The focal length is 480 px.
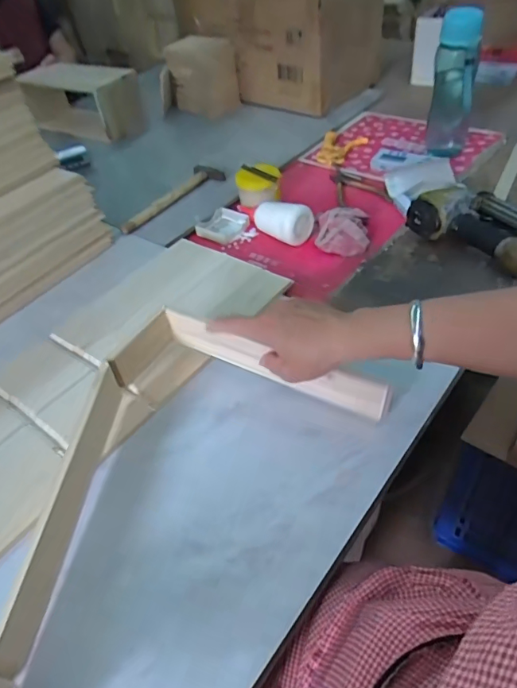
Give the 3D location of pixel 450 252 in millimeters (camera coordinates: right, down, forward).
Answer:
(286, -137, 710)

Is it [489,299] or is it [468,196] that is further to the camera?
[468,196]

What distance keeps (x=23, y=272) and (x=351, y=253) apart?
0.522m

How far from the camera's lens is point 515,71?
118.1 cm

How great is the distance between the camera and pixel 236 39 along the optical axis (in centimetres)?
115.7

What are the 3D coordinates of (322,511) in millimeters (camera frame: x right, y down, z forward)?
(62, 161, 459)

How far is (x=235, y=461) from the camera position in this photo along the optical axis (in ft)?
1.648

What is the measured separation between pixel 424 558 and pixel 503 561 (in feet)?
0.559

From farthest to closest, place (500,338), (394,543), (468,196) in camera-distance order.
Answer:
1. (394,543)
2. (468,196)
3. (500,338)

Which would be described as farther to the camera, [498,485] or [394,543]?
[394,543]

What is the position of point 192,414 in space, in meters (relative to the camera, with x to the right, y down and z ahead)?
(-0.076, 0.081, 0.548)

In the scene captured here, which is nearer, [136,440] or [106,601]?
[106,601]

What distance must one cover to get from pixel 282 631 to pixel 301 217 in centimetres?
59.2

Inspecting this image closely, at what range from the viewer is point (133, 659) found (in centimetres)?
38.5

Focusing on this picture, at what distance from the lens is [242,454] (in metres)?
0.509

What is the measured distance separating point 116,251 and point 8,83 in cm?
27.9

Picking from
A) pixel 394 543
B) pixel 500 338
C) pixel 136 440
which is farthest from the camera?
pixel 394 543

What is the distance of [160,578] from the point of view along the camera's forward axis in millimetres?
427

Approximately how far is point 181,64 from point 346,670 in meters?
1.301

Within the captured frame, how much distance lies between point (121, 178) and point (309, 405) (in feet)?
2.611

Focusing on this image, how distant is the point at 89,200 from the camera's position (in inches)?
30.52

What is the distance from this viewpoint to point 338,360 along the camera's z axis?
1.445 ft

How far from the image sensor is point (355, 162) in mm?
986
